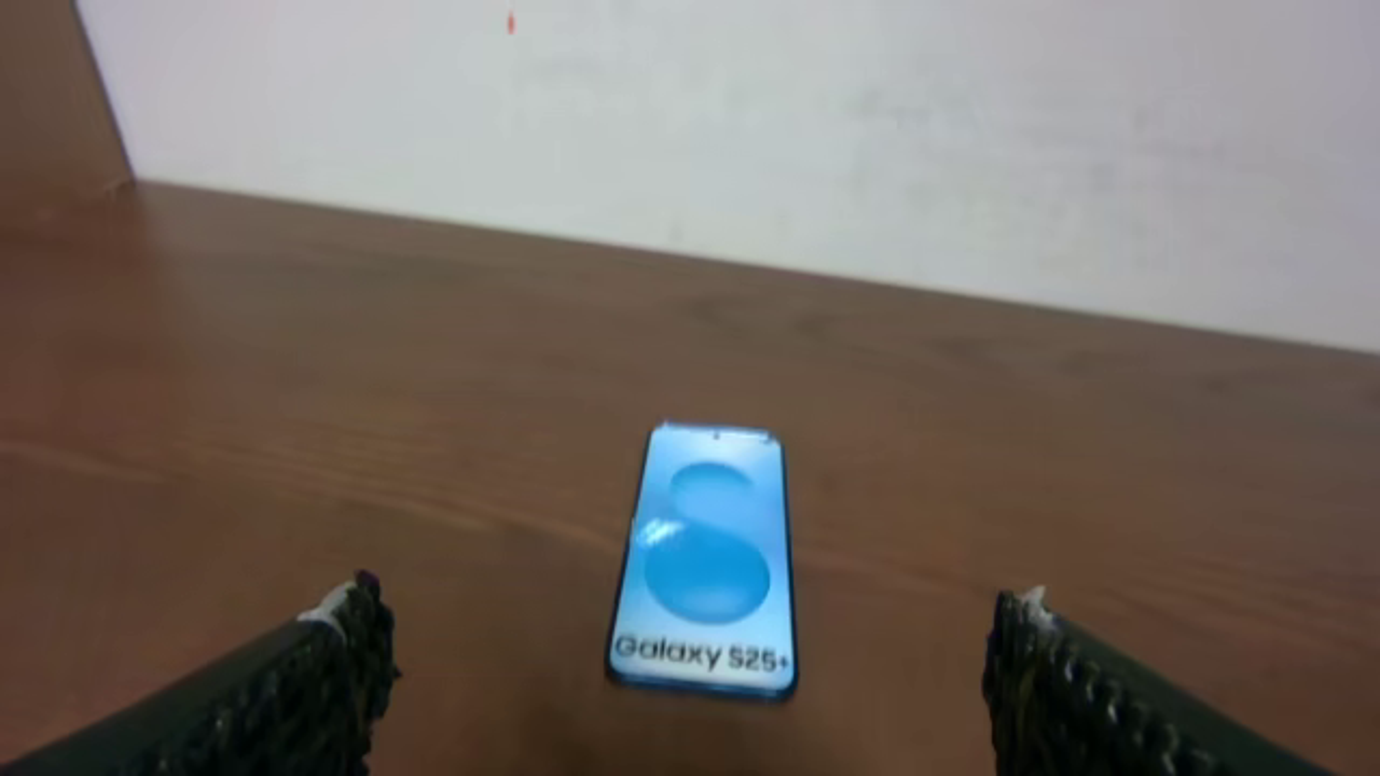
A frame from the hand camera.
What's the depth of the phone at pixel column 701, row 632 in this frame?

Somewhere near 11.0 in.

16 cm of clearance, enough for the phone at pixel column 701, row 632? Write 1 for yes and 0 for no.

1

